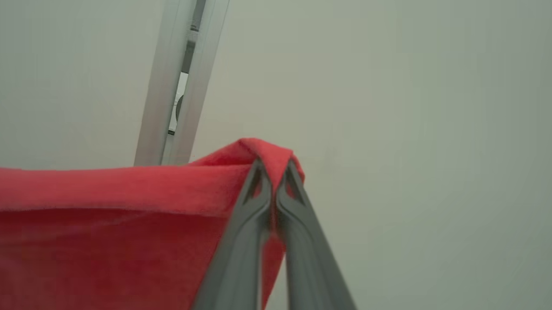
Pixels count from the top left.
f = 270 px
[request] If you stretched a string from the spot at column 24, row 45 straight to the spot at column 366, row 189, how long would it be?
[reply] 58.4 cm.
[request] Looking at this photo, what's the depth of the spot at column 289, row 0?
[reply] 39.0 cm.
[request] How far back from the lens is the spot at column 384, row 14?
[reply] 40.0 cm.
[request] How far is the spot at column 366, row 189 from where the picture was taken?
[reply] 44.3 cm.
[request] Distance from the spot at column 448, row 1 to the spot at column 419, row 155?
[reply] 23.9 cm.
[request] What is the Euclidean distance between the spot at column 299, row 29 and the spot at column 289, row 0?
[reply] 4.4 cm.
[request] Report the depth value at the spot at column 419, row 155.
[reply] 43.8 cm.
